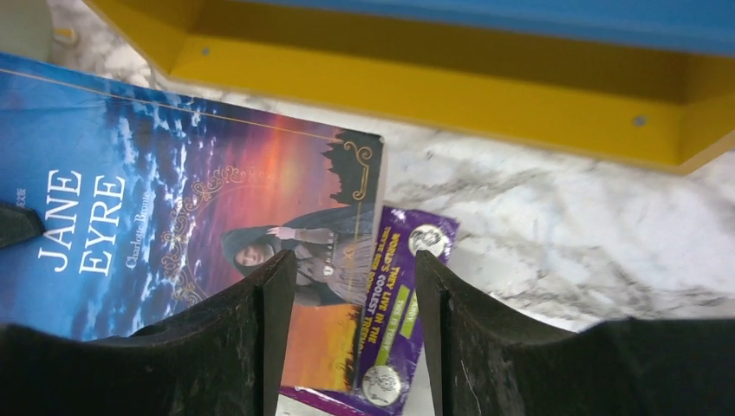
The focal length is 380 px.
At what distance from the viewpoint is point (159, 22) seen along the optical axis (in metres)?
0.379

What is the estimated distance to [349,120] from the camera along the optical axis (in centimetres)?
36.5

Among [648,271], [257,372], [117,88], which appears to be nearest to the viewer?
[257,372]

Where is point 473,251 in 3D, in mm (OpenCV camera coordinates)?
(85, 34, 309)

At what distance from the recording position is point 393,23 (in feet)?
1.232

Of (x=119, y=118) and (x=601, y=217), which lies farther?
(x=601, y=217)

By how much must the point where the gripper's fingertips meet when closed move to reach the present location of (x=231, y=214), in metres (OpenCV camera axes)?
(-0.071, -0.016, 0.061)

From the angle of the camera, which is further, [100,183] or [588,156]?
[588,156]

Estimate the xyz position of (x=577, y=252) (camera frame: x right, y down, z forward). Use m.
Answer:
(0.164, 0.033, 0.295)

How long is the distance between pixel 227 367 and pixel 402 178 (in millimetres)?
274

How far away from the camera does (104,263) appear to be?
7.49 inches

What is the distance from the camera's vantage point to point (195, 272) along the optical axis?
20.5 cm

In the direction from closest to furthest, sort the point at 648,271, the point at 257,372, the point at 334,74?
the point at 257,372
the point at 648,271
the point at 334,74

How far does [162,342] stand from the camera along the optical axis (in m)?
0.061

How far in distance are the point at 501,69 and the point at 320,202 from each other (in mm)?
228

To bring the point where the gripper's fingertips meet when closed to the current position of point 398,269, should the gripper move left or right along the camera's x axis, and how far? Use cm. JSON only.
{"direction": "right", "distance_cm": 2.5}

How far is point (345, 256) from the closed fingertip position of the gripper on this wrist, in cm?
6.8

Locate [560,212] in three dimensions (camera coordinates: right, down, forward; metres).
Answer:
(0.156, 0.002, 0.307)

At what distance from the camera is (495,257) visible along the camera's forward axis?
0.304 meters

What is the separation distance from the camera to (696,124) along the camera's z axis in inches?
11.06

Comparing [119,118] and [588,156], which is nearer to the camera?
[119,118]

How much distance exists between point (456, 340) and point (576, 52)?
0.347m

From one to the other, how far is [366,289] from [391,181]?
145 mm

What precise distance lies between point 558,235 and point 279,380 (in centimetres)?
25.8

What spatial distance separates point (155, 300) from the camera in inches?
7.82

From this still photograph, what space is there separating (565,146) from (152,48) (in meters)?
0.406

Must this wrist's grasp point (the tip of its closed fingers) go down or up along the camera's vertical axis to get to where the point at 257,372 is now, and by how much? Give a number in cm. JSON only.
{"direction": "down", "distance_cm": 2.4}
